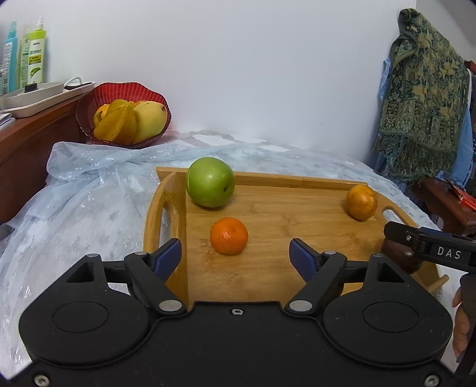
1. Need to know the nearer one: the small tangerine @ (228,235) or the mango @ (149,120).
small tangerine
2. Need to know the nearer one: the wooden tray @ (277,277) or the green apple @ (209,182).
wooden tray
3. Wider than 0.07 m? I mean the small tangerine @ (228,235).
nope
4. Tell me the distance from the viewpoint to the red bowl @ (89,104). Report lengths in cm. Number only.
38.7
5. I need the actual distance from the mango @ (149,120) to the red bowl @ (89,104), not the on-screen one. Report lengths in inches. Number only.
6.5
